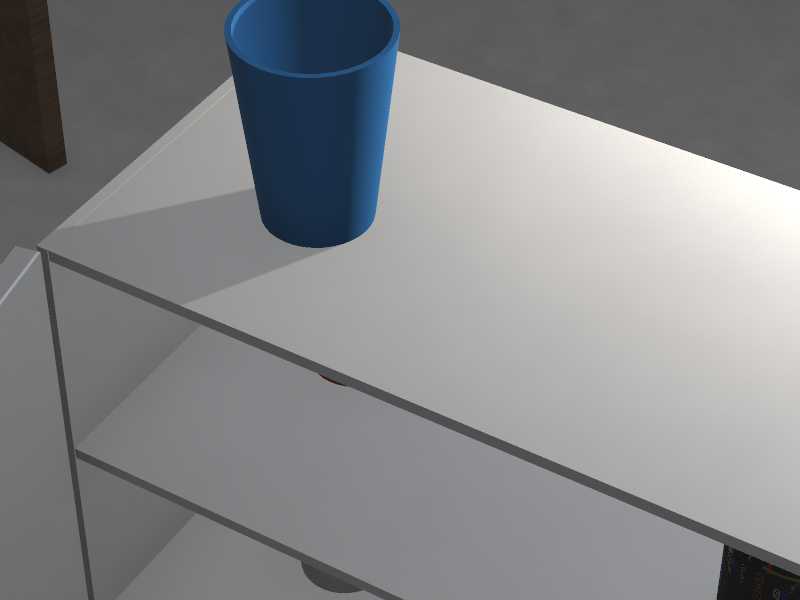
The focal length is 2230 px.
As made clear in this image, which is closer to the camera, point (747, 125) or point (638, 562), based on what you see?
point (638, 562)

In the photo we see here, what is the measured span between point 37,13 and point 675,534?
1.91m

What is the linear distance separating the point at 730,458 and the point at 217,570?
0.40 m

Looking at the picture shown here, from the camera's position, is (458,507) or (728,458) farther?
(458,507)

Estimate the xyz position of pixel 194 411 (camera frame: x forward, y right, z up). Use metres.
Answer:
(1.173, -0.108, -0.059)

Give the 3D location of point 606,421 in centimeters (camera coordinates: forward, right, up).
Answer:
(97.6, 9.0, -5.3)

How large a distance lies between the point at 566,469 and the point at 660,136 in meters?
2.17

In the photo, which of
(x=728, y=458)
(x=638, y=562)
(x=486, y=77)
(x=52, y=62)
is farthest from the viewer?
(x=486, y=77)

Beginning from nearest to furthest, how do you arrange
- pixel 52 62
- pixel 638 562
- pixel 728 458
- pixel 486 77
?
pixel 728 458 < pixel 638 562 < pixel 52 62 < pixel 486 77

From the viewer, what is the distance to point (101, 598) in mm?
1235

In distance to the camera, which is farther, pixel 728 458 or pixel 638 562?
pixel 638 562

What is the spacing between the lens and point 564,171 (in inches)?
43.77

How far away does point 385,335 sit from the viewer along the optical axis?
101.9cm

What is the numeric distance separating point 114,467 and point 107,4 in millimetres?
2269

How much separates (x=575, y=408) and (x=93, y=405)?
0.29 meters

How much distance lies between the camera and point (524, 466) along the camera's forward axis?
1142mm

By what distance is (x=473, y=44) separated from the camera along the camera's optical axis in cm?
325.0

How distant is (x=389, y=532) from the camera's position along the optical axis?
1107mm

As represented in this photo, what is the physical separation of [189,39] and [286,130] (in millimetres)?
2282

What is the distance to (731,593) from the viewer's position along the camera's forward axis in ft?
3.34

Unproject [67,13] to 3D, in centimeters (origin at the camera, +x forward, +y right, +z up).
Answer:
(331.2, -49.3, 42.5)

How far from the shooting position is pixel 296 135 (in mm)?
1014

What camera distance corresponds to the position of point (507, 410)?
3.221ft
